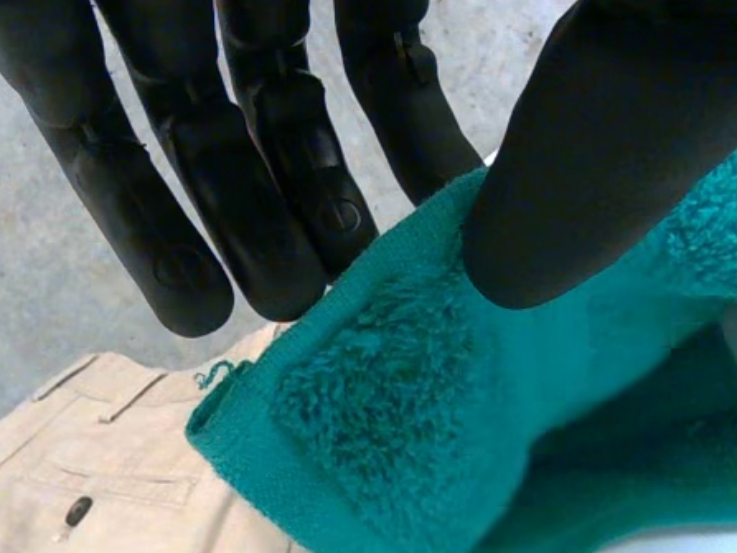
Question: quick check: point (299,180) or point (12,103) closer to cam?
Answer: point (299,180)

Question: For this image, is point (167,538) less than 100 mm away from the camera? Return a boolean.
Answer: false

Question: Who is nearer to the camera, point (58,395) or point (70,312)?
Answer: point (58,395)

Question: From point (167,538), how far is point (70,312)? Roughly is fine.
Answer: approx. 389 mm

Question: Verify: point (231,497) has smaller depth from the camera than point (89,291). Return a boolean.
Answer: true

